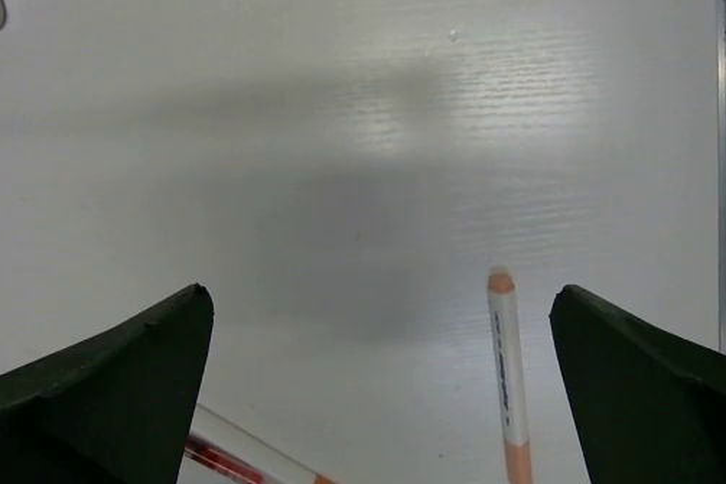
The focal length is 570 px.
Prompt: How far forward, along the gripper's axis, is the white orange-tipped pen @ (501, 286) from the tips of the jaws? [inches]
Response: about 3.2 inches

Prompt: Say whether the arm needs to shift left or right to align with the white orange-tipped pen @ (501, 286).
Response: right

